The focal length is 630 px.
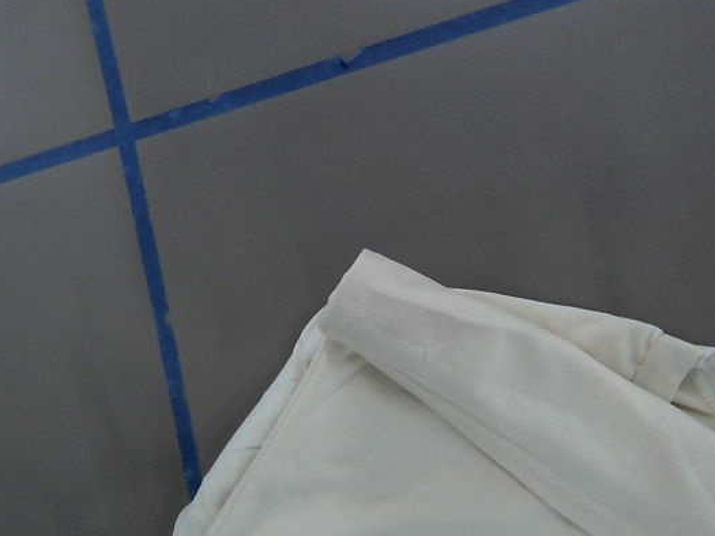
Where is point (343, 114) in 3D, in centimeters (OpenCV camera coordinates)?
(-0.7, -7.6, 31.2)

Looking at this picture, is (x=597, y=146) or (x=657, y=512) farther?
(x=597, y=146)

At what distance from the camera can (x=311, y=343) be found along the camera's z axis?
30.2 centimetres

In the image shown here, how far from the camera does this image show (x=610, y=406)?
26.4 cm

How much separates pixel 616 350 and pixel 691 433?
0.142 feet

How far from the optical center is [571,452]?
26.7 centimetres

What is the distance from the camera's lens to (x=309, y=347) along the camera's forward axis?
30.2cm

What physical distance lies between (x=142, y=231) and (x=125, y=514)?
0.154 metres

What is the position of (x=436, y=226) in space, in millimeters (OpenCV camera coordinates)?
(38, -20, 303)

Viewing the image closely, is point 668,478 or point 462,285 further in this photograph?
point 462,285

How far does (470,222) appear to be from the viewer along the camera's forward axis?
0.299 metres

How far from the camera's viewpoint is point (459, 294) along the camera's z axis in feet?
0.944

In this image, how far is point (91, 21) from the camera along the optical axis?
34.8 centimetres

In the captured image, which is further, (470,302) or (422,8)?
(422,8)

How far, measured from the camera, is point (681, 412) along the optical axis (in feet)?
0.864

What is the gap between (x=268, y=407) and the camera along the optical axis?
31.0cm

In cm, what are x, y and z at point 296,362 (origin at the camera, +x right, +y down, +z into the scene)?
(-3.0, 4.6, 30.5)

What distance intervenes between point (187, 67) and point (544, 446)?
258 mm

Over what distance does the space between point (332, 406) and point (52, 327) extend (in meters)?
0.171

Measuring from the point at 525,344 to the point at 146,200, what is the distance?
0.209 meters

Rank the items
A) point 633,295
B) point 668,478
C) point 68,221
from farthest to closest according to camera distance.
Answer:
1. point 68,221
2. point 633,295
3. point 668,478

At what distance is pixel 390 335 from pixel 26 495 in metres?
0.237

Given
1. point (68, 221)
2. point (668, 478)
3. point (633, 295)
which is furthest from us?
point (68, 221)
